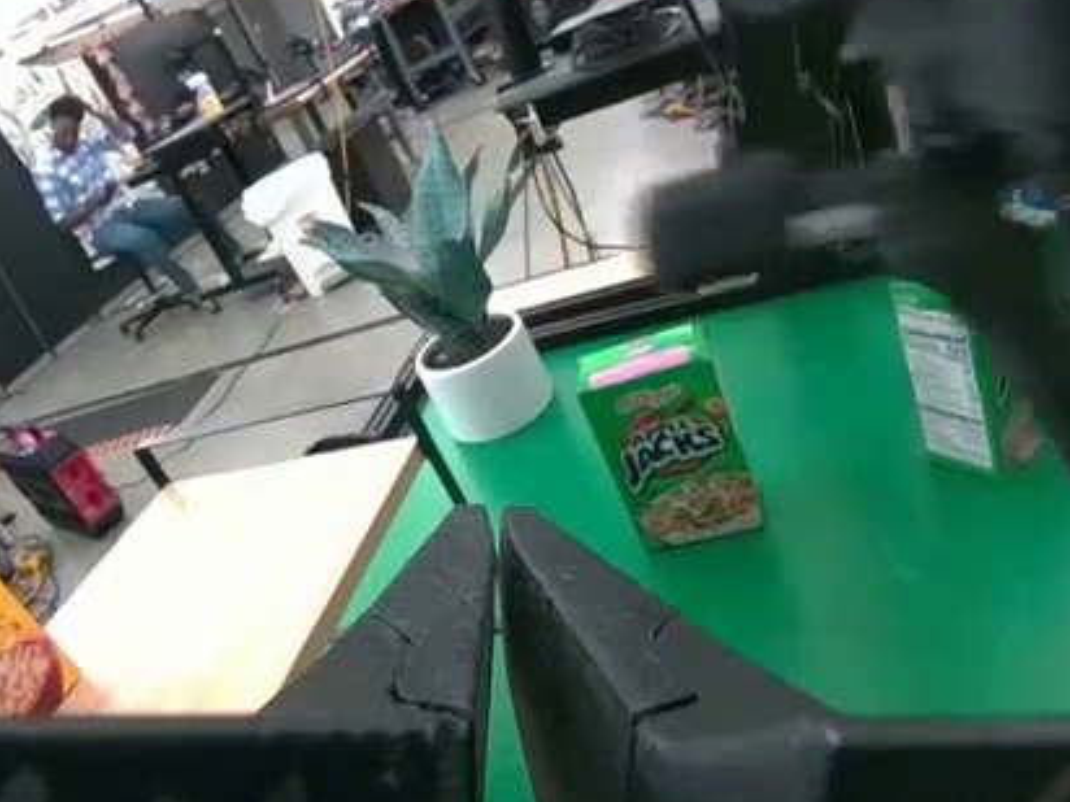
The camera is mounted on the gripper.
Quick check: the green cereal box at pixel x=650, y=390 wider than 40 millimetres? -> Yes
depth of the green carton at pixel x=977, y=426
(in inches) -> 17.0 inches
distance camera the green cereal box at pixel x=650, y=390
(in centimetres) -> 45.6 centimetres
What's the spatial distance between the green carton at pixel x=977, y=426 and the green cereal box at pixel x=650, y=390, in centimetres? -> 16.6 centimetres
